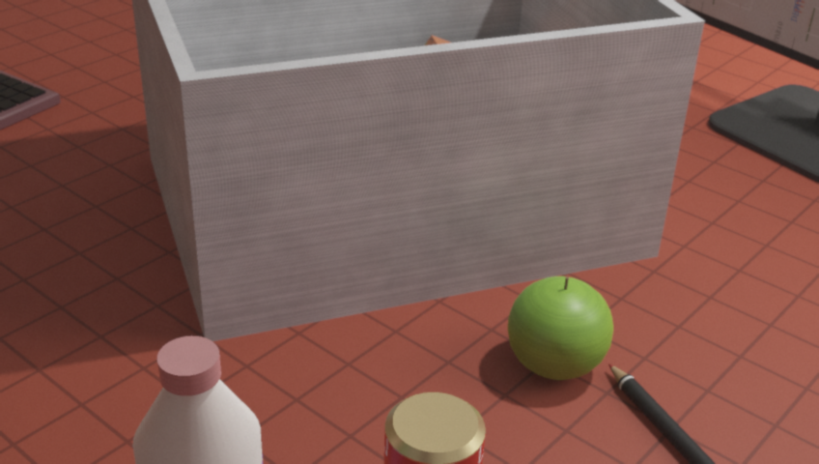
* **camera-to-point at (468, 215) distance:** 82.2 cm
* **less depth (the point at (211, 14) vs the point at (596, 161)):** the point at (596, 161)
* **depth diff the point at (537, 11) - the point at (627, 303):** 17.9 cm
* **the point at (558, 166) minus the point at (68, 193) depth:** -14.9 cm
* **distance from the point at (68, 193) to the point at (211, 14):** 21.6 cm
